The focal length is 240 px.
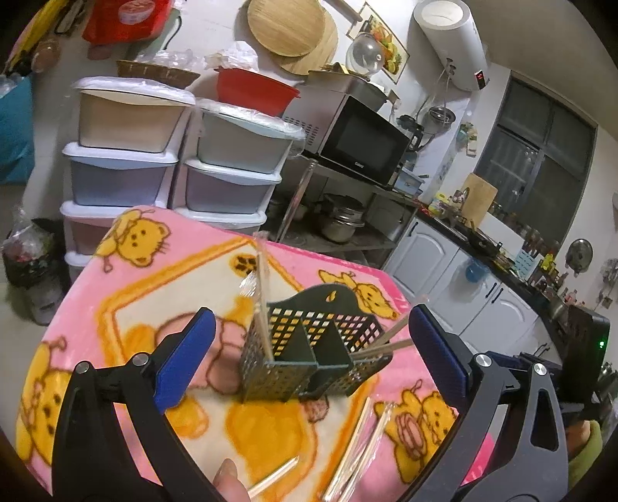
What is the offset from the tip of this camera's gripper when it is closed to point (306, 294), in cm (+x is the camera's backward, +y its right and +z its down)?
(-13.9, -0.2, 2.0)

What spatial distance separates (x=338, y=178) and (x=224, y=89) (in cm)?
53.1

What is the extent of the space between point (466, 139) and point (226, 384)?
7.977ft

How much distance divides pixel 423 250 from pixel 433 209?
22.46 inches

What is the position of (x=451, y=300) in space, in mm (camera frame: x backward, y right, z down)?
(-1477, 1042, 394)

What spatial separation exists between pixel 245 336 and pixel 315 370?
0.514ft

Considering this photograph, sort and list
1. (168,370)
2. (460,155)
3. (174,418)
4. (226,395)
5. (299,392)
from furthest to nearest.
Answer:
1. (460,155)
2. (299,392)
3. (226,395)
4. (174,418)
5. (168,370)

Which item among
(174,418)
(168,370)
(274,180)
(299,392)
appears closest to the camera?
(168,370)

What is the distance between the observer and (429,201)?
200.3 cm

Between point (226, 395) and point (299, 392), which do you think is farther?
point (299, 392)

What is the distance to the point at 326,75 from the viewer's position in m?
0.782

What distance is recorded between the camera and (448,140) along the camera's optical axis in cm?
164.1

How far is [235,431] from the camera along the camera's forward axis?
207 mm

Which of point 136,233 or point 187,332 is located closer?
point 187,332

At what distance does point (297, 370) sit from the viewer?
23.0cm

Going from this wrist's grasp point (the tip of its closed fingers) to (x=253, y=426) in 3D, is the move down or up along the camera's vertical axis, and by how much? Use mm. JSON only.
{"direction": "down", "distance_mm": 184}

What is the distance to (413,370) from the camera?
1.308 ft

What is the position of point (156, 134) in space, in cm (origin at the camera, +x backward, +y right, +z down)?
(-47.3, -39.1, -28.7)

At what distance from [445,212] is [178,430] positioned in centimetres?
222.2

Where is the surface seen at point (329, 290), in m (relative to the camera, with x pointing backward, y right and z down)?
(-0.276, 0.024, 0.052)

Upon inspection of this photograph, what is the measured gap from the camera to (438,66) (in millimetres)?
1332

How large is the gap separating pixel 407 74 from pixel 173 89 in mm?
1575

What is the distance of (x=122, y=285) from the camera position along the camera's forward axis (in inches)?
11.78

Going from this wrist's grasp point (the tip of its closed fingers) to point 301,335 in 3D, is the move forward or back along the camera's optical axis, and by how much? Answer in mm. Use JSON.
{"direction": "forward", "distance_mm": 145}

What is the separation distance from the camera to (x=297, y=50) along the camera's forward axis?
2.479ft

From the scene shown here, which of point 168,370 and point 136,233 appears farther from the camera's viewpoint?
point 136,233

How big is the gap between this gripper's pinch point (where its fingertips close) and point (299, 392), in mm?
217
